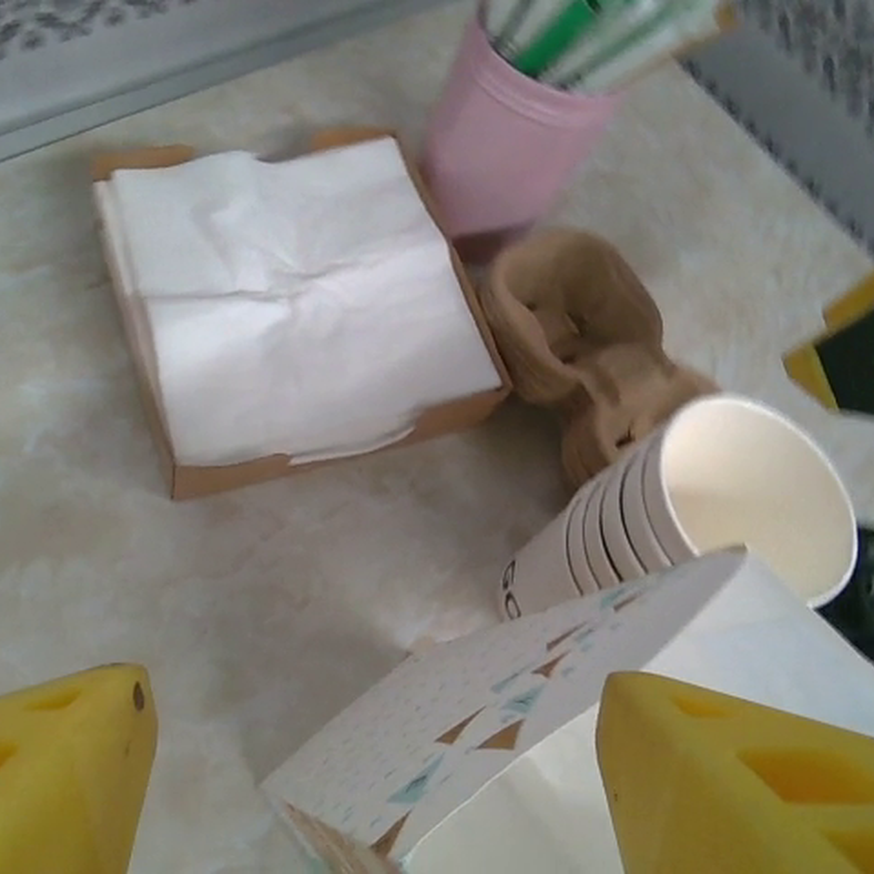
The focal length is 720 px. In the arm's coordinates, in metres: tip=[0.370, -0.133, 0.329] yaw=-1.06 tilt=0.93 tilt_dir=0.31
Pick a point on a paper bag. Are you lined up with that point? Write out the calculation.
Paper bag: pixel (463, 765)
Going straight down, the gripper lands at: (221, 765)
Offset right in the image ≈ 0.036 m
Offset up in the image ≈ -0.006 m
Image right, in the arm's axes = (cos(yaw), sin(yaw)) = (cos(-1.06), sin(-1.06)) = (0.489, -0.872)
Image up, in the arm's axes = (-sin(yaw), cos(yaw)) = (0.872, 0.489)
Move = offset right * image right + offset up * image up = 0.036 * (0.489, -0.872) + (-0.006) * (0.872, 0.489) = (0.012, -0.034) m
Goal = tip + move = (0.370, -0.133) + (0.012, -0.034) = (0.382, -0.167) m
Length of the move = sqrt(0.012^2 + (-0.034)^2) = 0.036 m
Lined up (within 0.02 m)? 0.036 >= 0.02, so no
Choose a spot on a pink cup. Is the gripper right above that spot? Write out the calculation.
Pink cup: pixel (507, 141)
Going straight down, the gripper lands at: (221, 765)
Offset right in the image ≈ 0.128 m
Offset up in the image ≈ 0.343 m
Image right, in the arm's axes = (cos(yaw), sin(yaw)) = (cos(-1.06), sin(-1.06)) = (0.489, -0.872)
Image up, in the arm's axes = (-sin(yaw), cos(yaw)) = (0.872, 0.489)
Move = offset right * image right + offset up * image up = 0.128 * (0.489, -0.872) + 0.343 * (0.872, 0.489) = (0.362, 0.056) m
Goal = tip + move = (0.370, -0.133) + (0.362, 0.056) = (0.732, -0.077) m
Length of the move = sqrt(0.362^2 + 0.056^2) = 0.366 m
Lined up (within 0.02 m)? 0.366 >= 0.02, so no
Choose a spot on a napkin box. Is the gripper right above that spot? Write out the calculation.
Napkin box: pixel (188, 481)
Going straight down, the gripper lands at: (221, 765)
Offset right in the image ≈ -0.034 m
Offset up in the image ≈ 0.138 m
Image right, in the arm's axes = (cos(yaw), sin(yaw)) = (cos(-1.06), sin(-1.06)) = (0.489, -0.872)
Image up, in the arm's axes = (-sin(yaw), cos(yaw)) = (0.872, 0.489)
Move = offset right * image right + offset up * image up = -0.034 * (0.489, -0.872) + 0.138 * (0.872, 0.489) = (0.104, 0.097) m
Goal = tip + move = (0.370, -0.133) + (0.104, 0.097) = (0.474, -0.036) m
Length of the move = sqrt(0.104^2 + 0.097^2) = 0.142 m
Lined up (within 0.02 m)? 0.142 >= 0.02, so no
